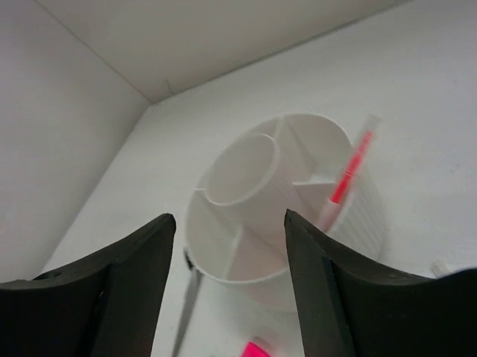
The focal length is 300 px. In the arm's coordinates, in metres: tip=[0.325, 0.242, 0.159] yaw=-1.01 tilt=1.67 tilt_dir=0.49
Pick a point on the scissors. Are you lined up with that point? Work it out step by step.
Scissors: at (181, 336)
Where the gripper would land if lowered straight down: (338, 311)
Gap right in the picture ≈ -0.167 m
Gap up in the picture ≈ 0.016 m (measured parallel to the ground, though from here the point appears below the landing spot)
Picture right, in the arm's axes = (cos(yaw), sin(yaw)) = (cos(-1.01), sin(-1.01)) = (0.532, -0.847)
Picture up, in the arm's axes = (-sin(yaw), cos(yaw)) = (0.847, 0.532)
Move = gap right * picture right + gap up * picture up = -0.167 * (0.532, -0.847) + 0.016 * (0.847, 0.532) = (-0.075, 0.150) m
New position = tip + move = (0.325, 0.242) + (-0.075, 0.150) = (0.250, 0.392) m
Length of the move = sqrt((-0.075)^2 + 0.150^2) = 0.168 m
Lined up (within 0.02 m)? 0.168 >= 0.02, so no
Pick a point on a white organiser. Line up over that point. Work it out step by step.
White organiser: at (284, 163)
Where the gripper would land if lowered straight down: (338, 311)
Gap right in the picture ≈ 0.022 m (measured parallel to the ground, though from here the point appears left of the landing spot)
Gap up in the picture ≈ 0.056 m
Picture right, in the arm's axes = (cos(yaw), sin(yaw)) = (cos(-1.01), sin(-1.01)) = (0.532, -0.847)
Picture up, in the arm's axes = (-sin(yaw), cos(yaw)) = (0.847, 0.532)
Move = gap right * picture right + gap up * picture up = 0.022 * (0.532, -0.847) + 0.056 * (0.847, 0.532) = (0.059, 0.011) m
New position = tip + move = (0.325, 0.242) + (0.059, 0.011) = (0.384, 0.253) m
Length of the move = sqrt(0.059^2 + 0.011^2) = 0.060 m
Lined up to begin with (within 0.02 m)? 0.060 >= 0.02, so no
